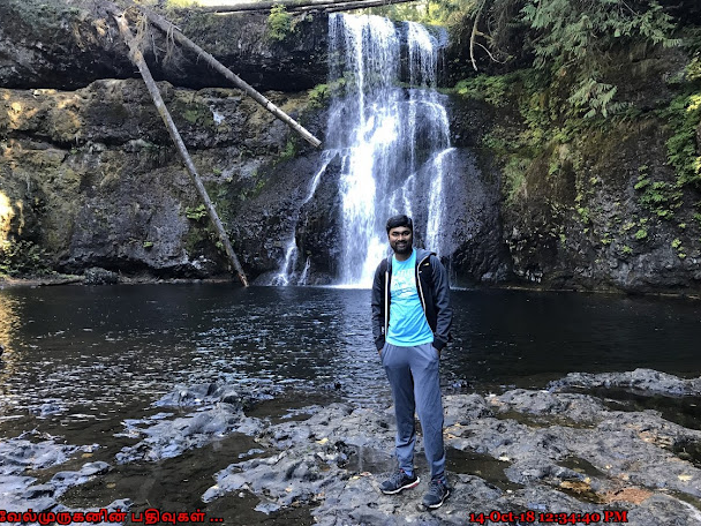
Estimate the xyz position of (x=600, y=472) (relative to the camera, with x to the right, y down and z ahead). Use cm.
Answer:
(198, 166, 382)

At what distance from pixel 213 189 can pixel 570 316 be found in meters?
17.6

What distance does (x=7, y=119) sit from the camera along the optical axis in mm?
22432

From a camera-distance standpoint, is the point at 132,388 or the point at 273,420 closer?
the point at 273,420

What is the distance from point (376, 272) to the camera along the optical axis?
3.84 meters

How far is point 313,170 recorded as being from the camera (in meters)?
22.7

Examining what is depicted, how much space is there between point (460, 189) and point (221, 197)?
11.3 meters

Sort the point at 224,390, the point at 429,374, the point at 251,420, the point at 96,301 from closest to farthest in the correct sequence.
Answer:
the point at 429,374 → the point at 251,420 → the point at 224,390 → the point at 96,301

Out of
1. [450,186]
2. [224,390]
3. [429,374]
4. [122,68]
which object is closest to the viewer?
[429,374]

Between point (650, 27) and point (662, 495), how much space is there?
15781 millimetres

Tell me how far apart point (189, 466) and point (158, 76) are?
2581cm

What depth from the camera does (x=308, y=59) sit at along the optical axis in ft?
80.6

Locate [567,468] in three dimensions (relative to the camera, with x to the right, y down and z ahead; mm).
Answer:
(1735, 1642, 3841)

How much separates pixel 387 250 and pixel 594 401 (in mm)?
14430

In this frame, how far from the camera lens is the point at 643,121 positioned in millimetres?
15866

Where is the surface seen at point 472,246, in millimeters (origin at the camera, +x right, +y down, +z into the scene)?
(4799, -659, 18988)

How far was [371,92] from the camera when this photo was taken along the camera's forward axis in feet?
80.3

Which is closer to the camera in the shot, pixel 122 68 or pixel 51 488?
pixel 51 488

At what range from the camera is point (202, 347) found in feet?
30.4

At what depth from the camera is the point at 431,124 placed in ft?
72.6

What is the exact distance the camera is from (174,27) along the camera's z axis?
22850 millimetres

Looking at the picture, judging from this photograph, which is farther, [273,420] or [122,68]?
[122,68]

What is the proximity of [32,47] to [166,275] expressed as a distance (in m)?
12.7
